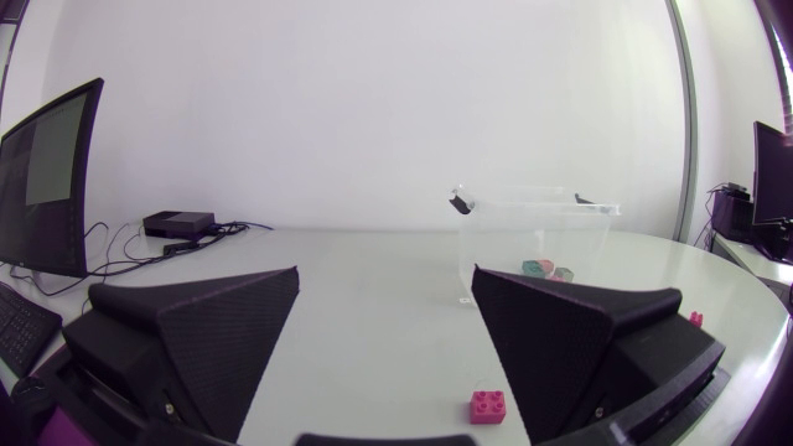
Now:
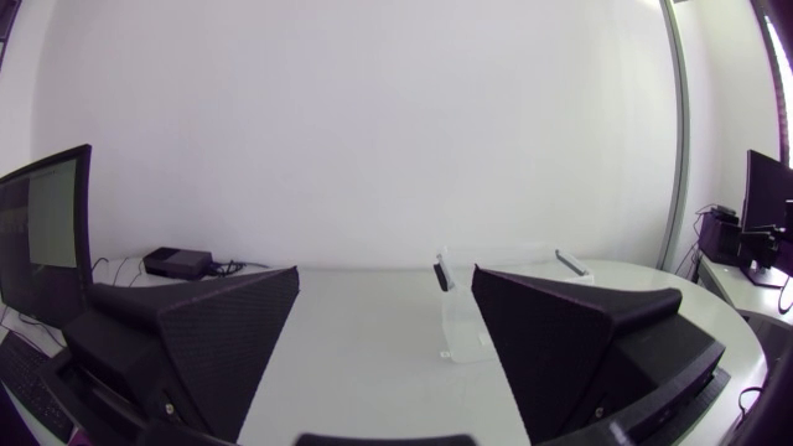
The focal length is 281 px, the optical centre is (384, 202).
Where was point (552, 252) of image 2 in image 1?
[571, 197]
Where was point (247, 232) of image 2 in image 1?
[251, 191]
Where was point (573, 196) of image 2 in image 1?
[585, 159]
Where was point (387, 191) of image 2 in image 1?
[397, 145]
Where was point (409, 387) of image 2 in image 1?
[425, 331]
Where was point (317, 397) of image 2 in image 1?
[315, 340]
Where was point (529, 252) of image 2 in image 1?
[548, 194]
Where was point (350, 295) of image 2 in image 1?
[357, 249]
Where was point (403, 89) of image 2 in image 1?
[412, 46]
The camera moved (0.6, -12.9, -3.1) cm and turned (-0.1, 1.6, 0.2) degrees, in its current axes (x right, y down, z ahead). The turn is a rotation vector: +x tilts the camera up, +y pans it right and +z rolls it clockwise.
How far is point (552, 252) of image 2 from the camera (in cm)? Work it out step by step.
Same point in image 1: (571, 197)
Lens distortion: too large to triangulate
Depth: about 54.3 cm
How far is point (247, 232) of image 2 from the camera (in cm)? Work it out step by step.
Same point in image 1: (251, 191)
Lens distortion: too large to triangulate
Depth: about 81.5 cm
